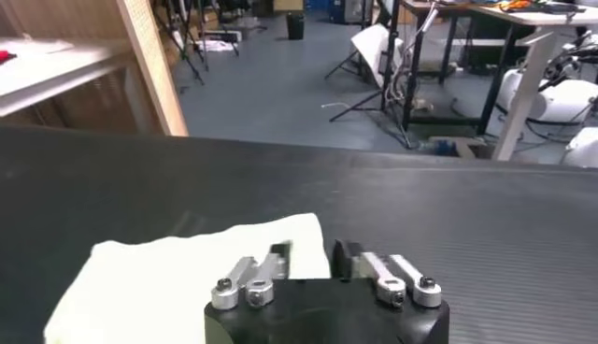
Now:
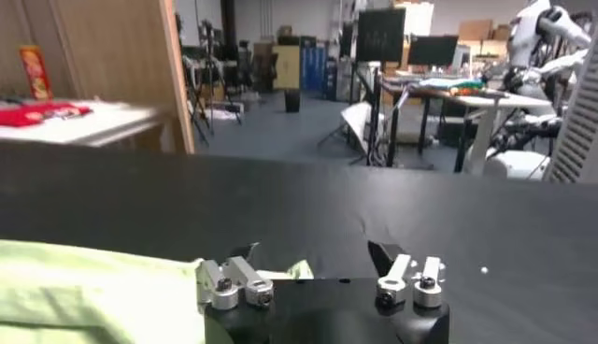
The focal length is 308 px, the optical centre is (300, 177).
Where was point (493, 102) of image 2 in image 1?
[565, 18]
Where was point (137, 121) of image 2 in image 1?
[84, 67]
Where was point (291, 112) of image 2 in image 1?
[295, 39]
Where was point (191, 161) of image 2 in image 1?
[114, 151]
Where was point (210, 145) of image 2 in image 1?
[205, 83]
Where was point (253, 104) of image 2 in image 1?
[251, 31]
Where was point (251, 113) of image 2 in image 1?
[249, 42]
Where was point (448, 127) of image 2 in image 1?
[475, 51]
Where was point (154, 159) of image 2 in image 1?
[57, 148]
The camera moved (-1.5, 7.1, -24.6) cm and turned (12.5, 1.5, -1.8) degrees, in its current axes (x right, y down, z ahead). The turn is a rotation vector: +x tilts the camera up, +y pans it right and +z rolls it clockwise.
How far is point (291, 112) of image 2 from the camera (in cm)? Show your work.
Match in image 1: (295, 39)
Lens distortion: small
Corrected for the turn = (295, 39) rotated by (-12.5, -1.5, 1.8) degrees = (291, 113)
Parallax in y = 113 - 112 = 1 px, too small to triangulate
Depth by eye ≈ 525.3 cm
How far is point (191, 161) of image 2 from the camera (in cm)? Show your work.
Match in image 1: (114, 151)
Lens distortion: small
Corrected for the turn = (114, 151) rotated by (-12.5, -1.5, 1.8) degrees = (102, 213)
Parallax in x = 102 - 191 = -89 px
Pixels from centre = 102 - 300 = -198 px
Depth = (focal length · move right - pixels from centre · move ahead) / parallax = (308 · (-1.5) - (-198) · (-24.6)) / (-89) = (-462 - 4870.8) / (-89) = -5332.8 / (-89) = 59.9 cm
